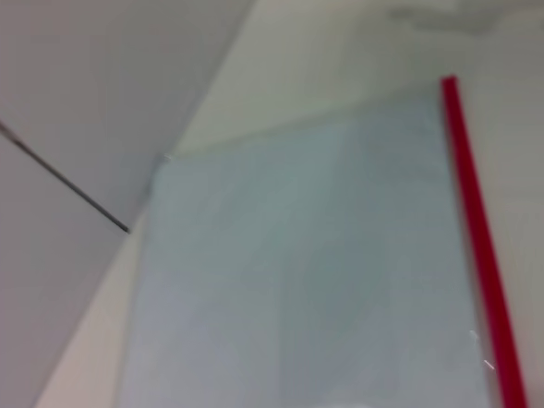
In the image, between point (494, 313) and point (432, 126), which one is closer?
point (494, 313)

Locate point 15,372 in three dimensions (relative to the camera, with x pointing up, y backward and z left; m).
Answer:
(-0.104, -0.349, 0.159)

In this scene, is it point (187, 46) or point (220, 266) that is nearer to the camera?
point (220, 266)

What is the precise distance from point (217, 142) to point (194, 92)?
0.189ft

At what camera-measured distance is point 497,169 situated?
1.048 ft

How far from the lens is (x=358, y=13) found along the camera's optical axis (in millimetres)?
445

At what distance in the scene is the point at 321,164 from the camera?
373mm

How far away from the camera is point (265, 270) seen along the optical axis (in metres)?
0.345

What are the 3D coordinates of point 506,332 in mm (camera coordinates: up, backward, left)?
(-61, -271, -111)

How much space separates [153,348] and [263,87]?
216mm

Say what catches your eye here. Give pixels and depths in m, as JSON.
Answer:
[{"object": "zipper", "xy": [481, 254], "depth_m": 0.297}, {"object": "bag", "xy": [295, 282], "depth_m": 0.332}]

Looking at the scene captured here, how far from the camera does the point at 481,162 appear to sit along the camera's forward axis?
32.7 cm

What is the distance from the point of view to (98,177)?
38.6cm

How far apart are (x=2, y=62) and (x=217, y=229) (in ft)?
0.536

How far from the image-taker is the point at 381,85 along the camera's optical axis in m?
0.392

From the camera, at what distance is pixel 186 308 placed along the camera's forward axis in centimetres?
35.5

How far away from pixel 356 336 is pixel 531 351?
83 millimetres

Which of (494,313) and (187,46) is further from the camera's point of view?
(187,46)
